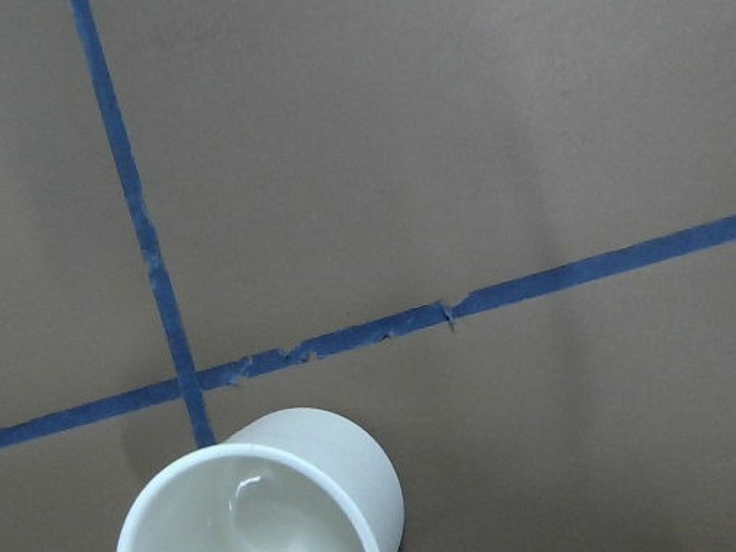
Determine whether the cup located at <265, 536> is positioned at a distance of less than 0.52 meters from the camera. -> yes
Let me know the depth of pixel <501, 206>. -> 0.293 meters
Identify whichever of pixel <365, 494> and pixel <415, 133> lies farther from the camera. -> pixel <415, 133>
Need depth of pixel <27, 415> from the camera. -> 0.332 meters
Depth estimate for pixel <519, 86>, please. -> 0.291 meters
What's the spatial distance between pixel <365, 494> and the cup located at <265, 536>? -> 0.084 meters
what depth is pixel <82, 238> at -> 0.326 meters
